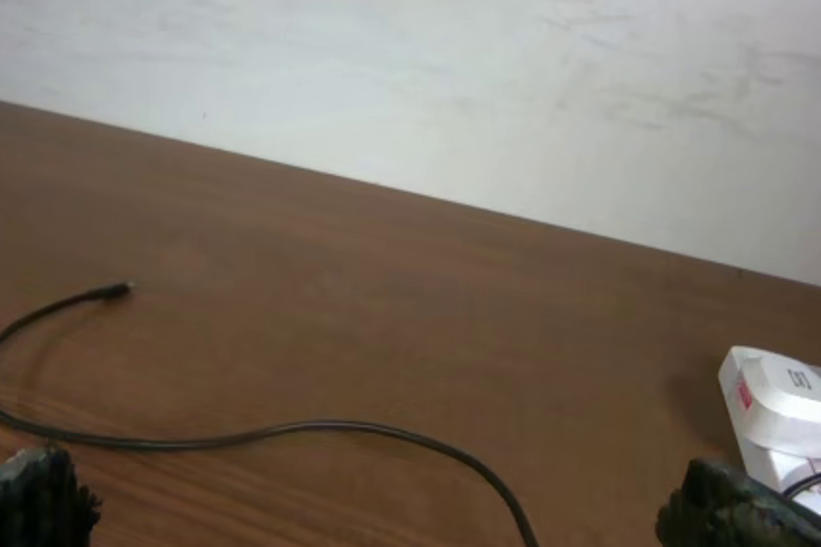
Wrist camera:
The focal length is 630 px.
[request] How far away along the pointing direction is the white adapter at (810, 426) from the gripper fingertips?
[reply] 185mm.
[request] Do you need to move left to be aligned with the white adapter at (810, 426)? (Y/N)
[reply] N.
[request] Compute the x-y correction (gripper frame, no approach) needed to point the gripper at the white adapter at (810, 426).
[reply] Right 220mm, then down 144mm.
